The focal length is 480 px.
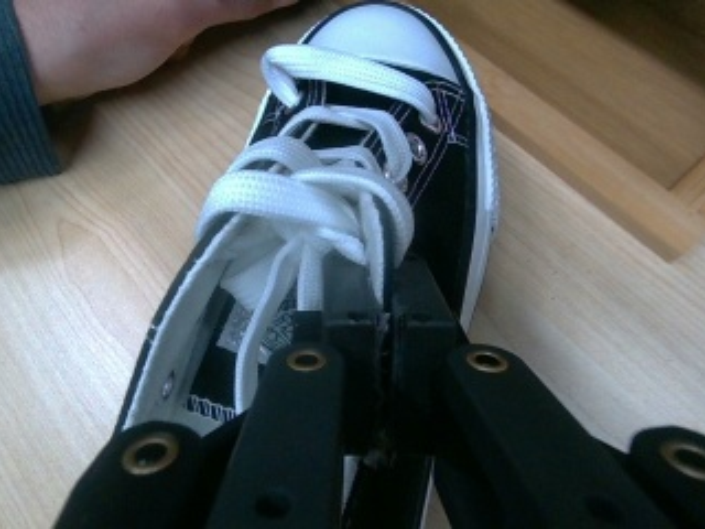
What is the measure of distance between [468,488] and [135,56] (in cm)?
21.7

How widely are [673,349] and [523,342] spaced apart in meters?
0.06

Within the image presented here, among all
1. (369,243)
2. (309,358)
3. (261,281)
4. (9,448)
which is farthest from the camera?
(9,448)

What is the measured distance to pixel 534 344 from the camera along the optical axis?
19.9 cm

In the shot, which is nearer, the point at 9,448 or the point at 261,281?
the point at 261,281

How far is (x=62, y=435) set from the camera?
191mm

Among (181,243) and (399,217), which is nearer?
(399,217)

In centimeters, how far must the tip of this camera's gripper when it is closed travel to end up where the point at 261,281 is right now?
2.9

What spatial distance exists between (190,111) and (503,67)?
16.1 centimetres

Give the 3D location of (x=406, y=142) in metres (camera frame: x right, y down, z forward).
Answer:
(0.015, -0.034, 0.133)

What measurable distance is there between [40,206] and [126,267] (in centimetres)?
6.1

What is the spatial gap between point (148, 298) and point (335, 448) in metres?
0.18

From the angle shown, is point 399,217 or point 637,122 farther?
point 637,122

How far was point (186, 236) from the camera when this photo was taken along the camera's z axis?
0.22 metres

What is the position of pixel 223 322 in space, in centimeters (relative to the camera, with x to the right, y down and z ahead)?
(-3.7, 1.7, 13.3)

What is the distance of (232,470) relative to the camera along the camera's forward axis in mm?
52

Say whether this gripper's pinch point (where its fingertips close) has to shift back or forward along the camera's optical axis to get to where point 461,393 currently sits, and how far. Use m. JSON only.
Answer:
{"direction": "back", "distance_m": 0.045}

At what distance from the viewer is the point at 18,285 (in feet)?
0.70

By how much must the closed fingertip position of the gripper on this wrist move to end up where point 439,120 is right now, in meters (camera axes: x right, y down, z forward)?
(0.023, -0.047, 0.025)

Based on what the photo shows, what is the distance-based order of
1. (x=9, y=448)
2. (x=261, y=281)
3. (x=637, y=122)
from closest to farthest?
1. (x=261, y=281)
2. (x=9, y=448)
3. (x=637, y=122)

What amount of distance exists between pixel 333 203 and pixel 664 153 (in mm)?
191

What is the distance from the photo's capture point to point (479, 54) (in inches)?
9.43

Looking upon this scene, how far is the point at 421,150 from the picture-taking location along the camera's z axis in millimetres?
136

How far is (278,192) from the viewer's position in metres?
0.10

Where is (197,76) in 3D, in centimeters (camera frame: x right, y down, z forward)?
(-8.4, -10.2, 25.3)

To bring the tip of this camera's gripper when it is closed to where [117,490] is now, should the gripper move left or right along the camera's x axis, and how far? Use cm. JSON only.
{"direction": "left", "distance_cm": 2.7}

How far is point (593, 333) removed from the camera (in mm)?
200
